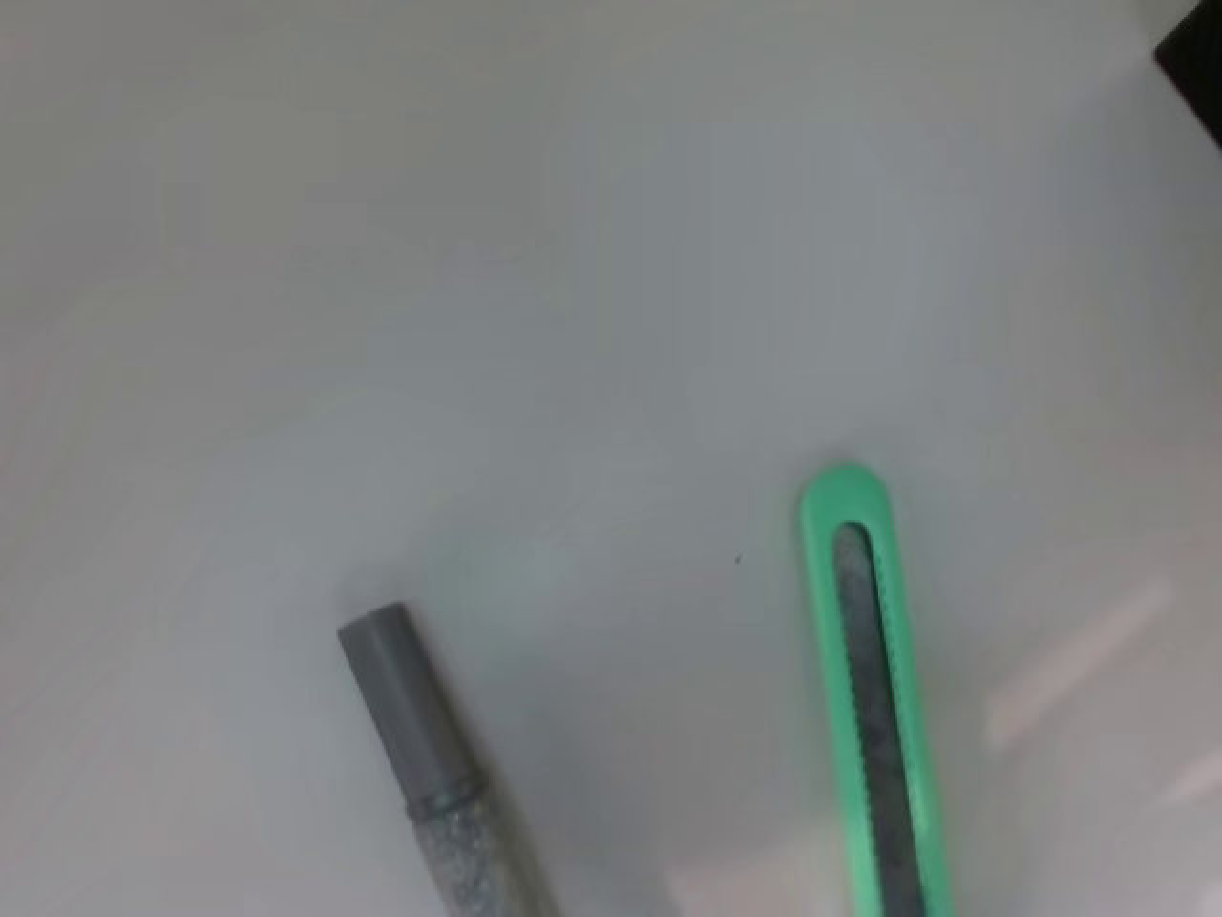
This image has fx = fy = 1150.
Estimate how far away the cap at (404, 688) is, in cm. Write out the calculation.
Real size ≈ 3.3 cm
Edges: (374, 613), (451, 806)
Apparent size = √((451 - 374)² + (806 - 613)²) = 208 px
Depth = focal length × real size / apparent size = 1150 × 3.3 / 208 = 18.2 cm
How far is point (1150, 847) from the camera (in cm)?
19.1
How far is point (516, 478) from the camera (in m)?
0.195
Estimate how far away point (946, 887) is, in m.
0.187
